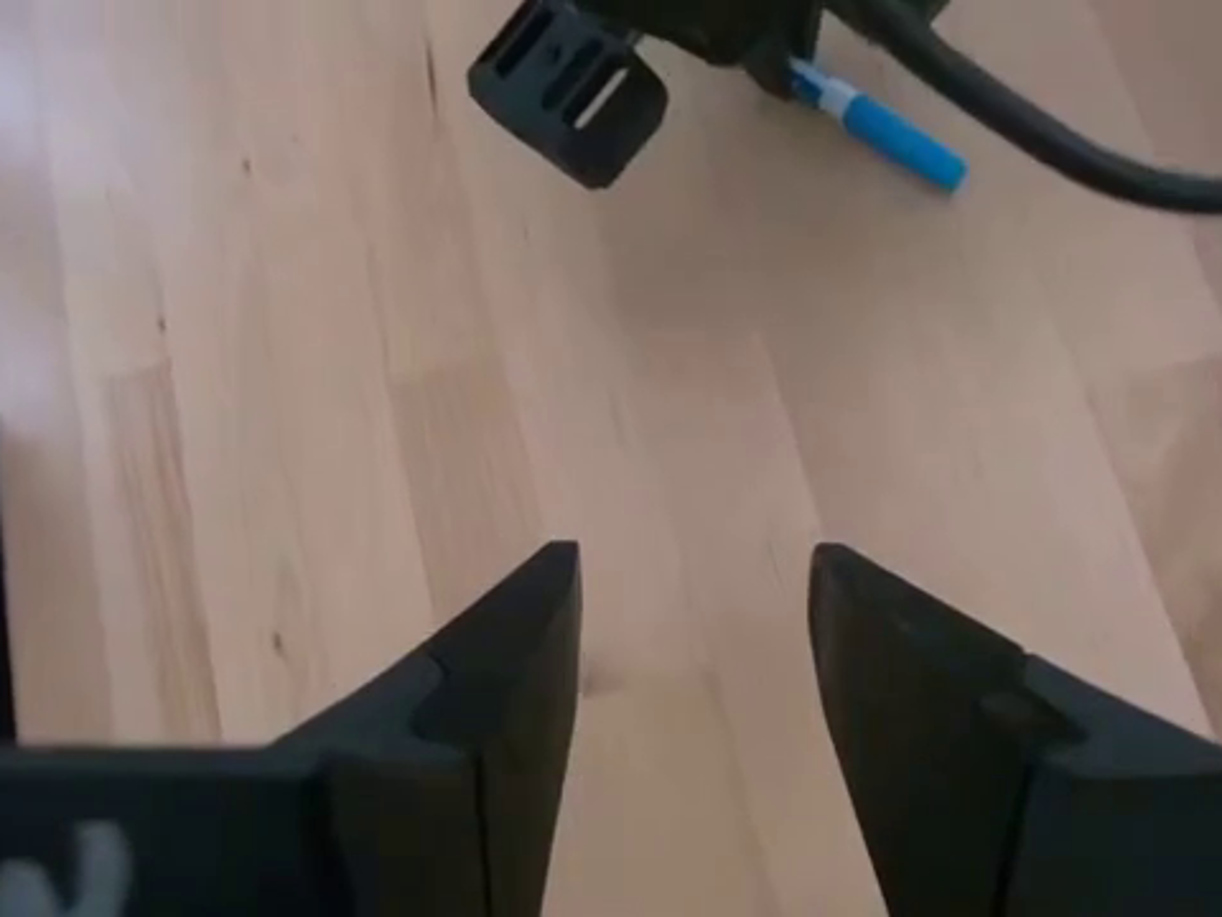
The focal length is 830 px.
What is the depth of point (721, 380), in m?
0.291
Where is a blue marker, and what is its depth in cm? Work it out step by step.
Location: (874, 126)
Edges: (793, 70), (961, 182)
Apparent size = √((961 - 793)² + (182 - 70)²) = 202 px
True size ≈ 7.3 cm
Depth = focal length · true size / apparent size = 830 · 7.3 / 202 = 30.0 cm
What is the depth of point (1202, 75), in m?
0.274
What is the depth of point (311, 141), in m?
0.343
